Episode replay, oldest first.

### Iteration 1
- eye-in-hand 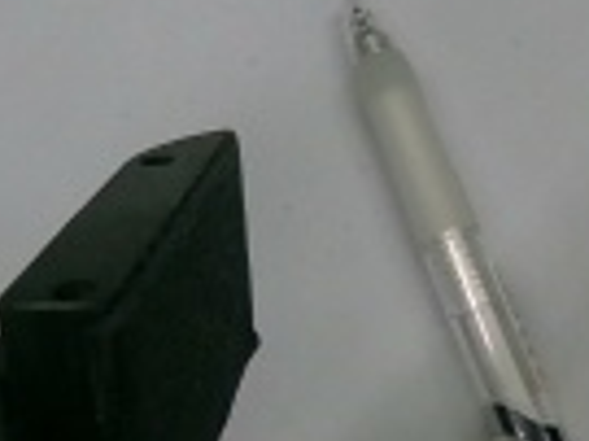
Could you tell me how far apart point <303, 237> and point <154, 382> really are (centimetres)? Roughly 9.4 cm.
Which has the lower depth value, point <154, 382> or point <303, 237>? Point <154, 382>, it seems.
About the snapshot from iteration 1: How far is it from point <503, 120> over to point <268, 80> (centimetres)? Around 4.7 cm, point to point.
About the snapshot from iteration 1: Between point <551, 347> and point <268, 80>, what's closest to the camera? The nearer one is point <551, 347>.

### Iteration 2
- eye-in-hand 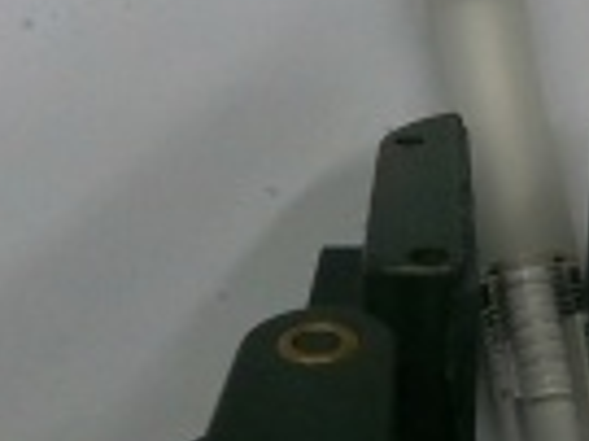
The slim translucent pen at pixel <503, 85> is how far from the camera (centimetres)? The slim translucent pen at pixel <503, 85> sits about 9.8 cm away.
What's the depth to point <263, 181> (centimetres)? 11.5 cm from the camera.
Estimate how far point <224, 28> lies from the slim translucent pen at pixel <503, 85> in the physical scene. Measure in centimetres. 3.9 cm or so.

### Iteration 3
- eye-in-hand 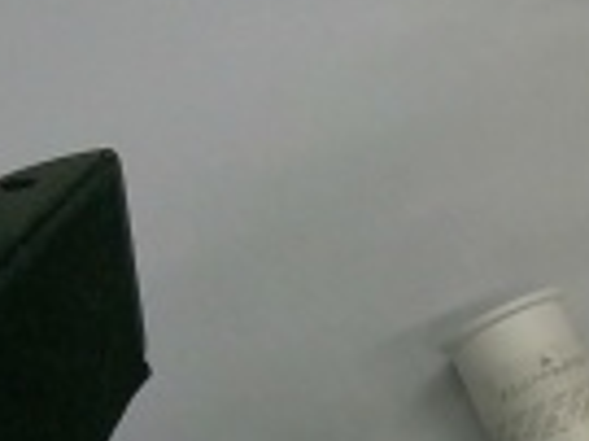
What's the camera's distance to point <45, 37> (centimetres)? The camera is 22.8 cm from point <45, 37>.

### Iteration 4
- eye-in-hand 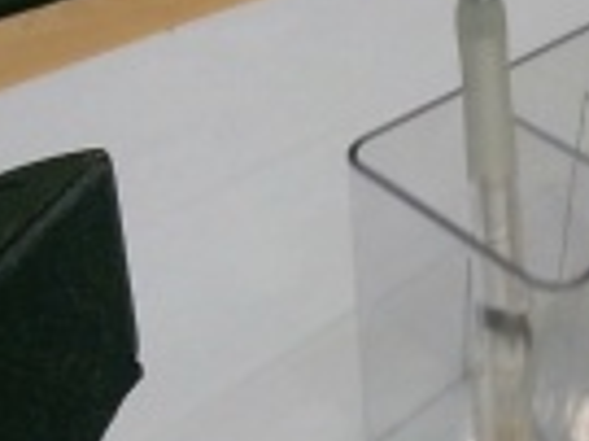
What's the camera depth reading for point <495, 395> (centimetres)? It's 19.2 cm away.
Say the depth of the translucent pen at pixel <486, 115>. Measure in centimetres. Somewhere near 21.3 cm.
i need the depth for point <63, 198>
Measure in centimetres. About 8.8 cm.
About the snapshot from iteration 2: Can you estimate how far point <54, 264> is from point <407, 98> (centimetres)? About 4.6 cm, straight-line.
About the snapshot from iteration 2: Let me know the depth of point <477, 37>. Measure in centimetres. Roughly 10.0 cm.
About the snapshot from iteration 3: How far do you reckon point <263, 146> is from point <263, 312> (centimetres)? It comes to 3.8 cm.
